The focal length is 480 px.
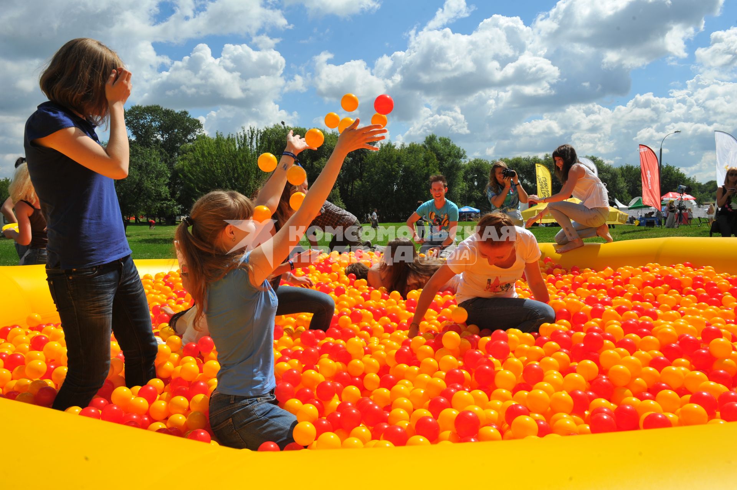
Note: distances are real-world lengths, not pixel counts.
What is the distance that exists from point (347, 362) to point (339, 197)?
37.6 metres

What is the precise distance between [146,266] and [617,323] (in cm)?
513

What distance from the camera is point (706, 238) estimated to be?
215 inches

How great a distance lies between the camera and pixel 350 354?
2.85 m

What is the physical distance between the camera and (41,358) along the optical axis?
2861 mm

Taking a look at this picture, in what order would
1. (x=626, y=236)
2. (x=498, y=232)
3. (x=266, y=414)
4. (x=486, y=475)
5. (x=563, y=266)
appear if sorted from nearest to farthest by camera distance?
(x=486, y=475), (x=266, y=414), (x=498, y=232), (x=563, y=266), (x=626, y=236)

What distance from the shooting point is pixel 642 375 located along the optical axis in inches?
92.4

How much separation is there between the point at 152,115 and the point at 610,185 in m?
64.5

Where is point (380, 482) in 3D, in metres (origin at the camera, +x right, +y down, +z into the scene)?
(0.03, 0.59, 1.20)

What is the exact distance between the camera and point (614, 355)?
2443 mm

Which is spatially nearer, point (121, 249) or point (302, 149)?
point (121, 249)

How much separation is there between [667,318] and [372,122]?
2569 millimetres

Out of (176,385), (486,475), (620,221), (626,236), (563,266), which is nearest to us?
(486,475)

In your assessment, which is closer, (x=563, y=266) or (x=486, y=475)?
(x=486, y=475)

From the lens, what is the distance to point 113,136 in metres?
1.99

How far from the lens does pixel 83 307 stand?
6.60ft

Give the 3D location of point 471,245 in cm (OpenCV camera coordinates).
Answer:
(69, 0, 320)

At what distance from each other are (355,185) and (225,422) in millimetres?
44284

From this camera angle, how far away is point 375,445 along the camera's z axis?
1.84 metres

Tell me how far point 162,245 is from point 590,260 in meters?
14.1

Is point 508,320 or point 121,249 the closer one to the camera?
point 121,249

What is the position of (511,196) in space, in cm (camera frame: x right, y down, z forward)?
(195, -67, 654)

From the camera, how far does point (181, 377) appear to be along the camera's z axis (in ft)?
8.42
